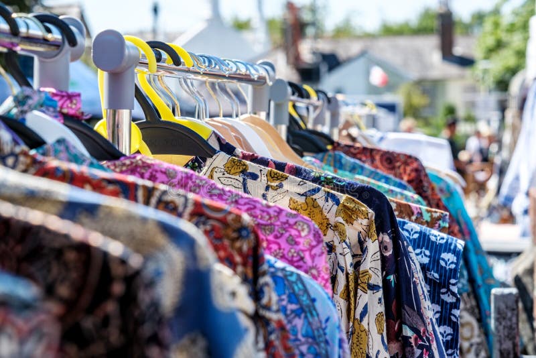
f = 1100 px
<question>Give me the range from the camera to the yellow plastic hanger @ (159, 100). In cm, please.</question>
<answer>264.6cm</answer>
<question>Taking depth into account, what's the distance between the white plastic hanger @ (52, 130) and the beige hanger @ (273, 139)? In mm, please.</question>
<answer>1078mm</answer>
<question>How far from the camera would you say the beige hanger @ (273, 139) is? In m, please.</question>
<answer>3.008m</answer>
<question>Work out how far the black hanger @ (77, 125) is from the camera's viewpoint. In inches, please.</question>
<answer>84.7in</answer>
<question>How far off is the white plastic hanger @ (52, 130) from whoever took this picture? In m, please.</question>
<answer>2.011m</answer>
